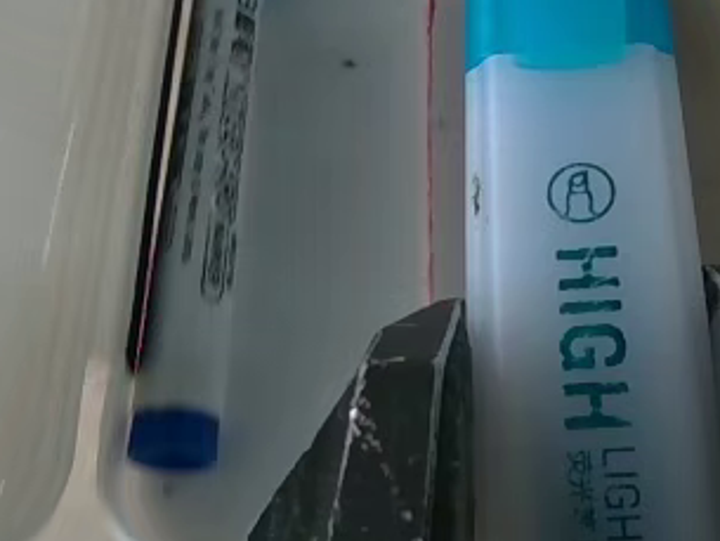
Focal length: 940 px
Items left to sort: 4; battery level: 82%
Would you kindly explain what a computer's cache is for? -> A cache keeps frequently used data close at hand so that it can be accessed more quickly.
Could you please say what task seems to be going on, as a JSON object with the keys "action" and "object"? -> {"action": "picking up or placing", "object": "highlighter"}
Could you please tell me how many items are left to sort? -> 4 items
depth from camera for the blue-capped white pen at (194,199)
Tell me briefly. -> Close to 16.2 cm.
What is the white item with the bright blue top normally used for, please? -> Highlighting text
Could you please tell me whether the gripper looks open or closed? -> The gripper looks closed around the white highlighter.
